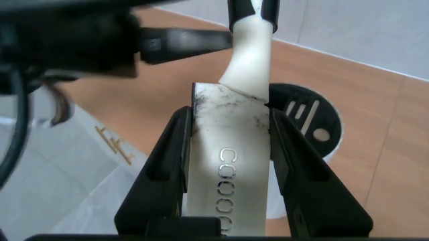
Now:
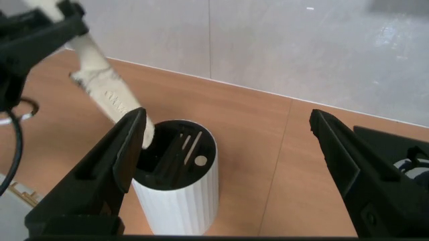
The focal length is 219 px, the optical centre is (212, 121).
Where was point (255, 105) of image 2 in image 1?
[353, 79]
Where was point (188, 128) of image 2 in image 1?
[302, 95]
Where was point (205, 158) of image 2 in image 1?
[327, 133]
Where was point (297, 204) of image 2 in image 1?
[411, 204]
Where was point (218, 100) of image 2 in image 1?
[306, 69]
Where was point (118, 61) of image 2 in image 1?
[195, 21]
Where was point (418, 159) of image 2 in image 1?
out of view
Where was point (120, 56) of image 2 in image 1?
[197, 16]
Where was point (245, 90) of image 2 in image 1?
[340, 60]
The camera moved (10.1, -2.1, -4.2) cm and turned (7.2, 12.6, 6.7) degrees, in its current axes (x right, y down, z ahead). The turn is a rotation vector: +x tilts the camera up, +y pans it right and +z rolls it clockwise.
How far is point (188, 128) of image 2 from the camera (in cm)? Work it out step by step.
Same point in image 1: (302, 95)
Lens distortion: small
With the camera's turn undone = (302, 95) rotated by (-7.2, -12.6, -6.7) degrees = (247, 117)
Parallax in x = 247 - 188 = 59 px
Pixels from centre = 247 - 212 = 35 px
Depth = (focal length × move right - pixels from centre × move ahead) / parallax = (219 × 10.1 - 35 × (-4.2)) / 59 = (2211.9 - (-147)) / 59 = 2358.9 / 59 = 40.0 cm
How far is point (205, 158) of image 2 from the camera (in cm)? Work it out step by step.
Same point in image 1: (327, 133)
Lens distortion: small
With the camera's turn undone = (327, 133) rotated by (-7.2, -12.6, -6.7) degrees = (274, 149)
Parallax in x = 274 - 205 = 69 px
Pixels from centre = 274 - 212 = 62 px
Depth = (focal length × move right - pixels from centre × move ahead) / parallax = (219 × 10.1 - 62 × (-4.2)) / 69 = (2211.9 - (-260.4)) / 69 = 2472.3 / 69 = 35.8 cm
